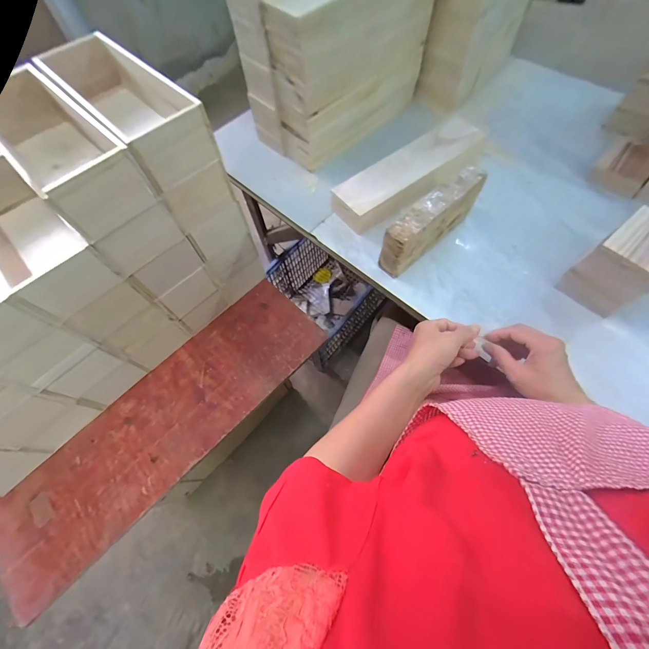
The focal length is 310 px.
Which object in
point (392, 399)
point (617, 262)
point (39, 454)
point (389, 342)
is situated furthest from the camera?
point (39, 454)

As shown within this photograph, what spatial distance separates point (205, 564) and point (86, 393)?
0.690 meters

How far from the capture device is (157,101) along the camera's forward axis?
56.1 centimetres

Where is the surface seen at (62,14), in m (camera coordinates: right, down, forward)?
(-1.179, -1.396, 1.382)

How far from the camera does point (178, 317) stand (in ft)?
2.327

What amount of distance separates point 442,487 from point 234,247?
645 millimetres

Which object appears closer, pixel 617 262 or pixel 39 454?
pixel 617 262

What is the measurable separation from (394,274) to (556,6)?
3.714 ft

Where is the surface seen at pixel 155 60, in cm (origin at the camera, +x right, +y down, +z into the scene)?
(-100.7, -157.4, 183.2)

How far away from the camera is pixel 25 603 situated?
572 millimetres

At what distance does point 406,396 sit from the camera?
1.203 ft

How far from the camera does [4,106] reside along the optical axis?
20.12 inches

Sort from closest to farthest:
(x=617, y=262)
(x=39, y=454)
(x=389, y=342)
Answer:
(x=617, y=262)
(x=389, y=342)
(x=39, y=454)

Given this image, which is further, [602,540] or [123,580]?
[123,580]

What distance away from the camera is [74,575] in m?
0.590

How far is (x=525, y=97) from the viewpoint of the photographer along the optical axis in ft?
2.650

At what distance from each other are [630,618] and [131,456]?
801 millimetres

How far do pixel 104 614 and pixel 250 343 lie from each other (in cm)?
95.8

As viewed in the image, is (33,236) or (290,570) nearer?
(290,570)

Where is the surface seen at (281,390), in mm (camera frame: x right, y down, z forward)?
(-159, 244, 1127)

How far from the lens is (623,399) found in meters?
0.442

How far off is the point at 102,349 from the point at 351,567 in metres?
0.657

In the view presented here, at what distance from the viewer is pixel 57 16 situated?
138.2 cm
